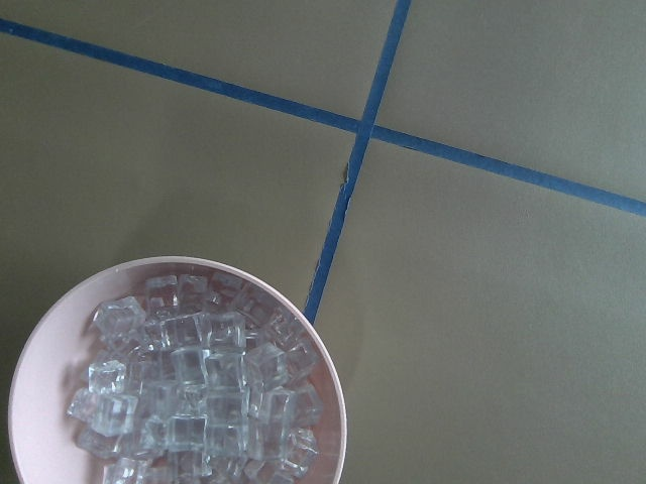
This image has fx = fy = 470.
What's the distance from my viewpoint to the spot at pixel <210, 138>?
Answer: about 36.3 cm
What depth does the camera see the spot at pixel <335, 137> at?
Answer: about 35.9 cm
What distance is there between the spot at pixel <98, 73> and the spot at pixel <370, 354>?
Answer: about 30.7 cm
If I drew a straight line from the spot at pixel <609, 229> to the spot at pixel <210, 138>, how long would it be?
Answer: about 31.2 cm
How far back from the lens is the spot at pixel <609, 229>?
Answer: about 35.3 cm
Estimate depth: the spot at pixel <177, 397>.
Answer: about 31.1 cm
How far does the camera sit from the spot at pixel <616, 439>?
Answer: about 36.0 cm
